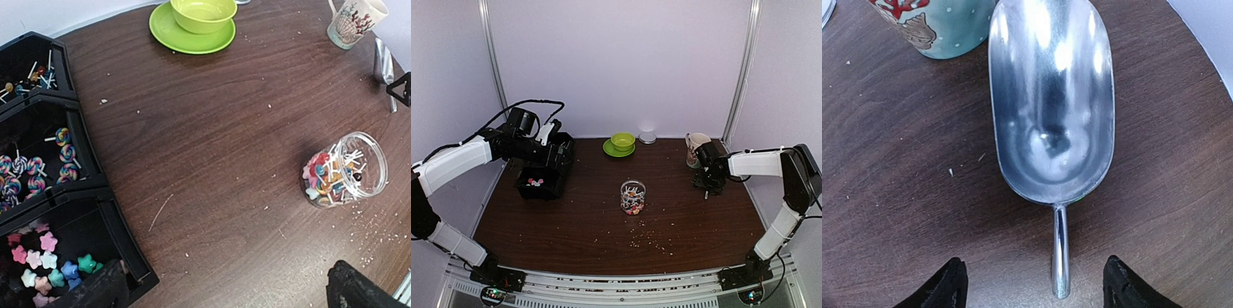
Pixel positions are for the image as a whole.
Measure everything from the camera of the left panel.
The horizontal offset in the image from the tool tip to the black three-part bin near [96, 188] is 14 centimeters to the left.
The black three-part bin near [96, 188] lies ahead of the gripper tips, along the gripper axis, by 13 centimeters.
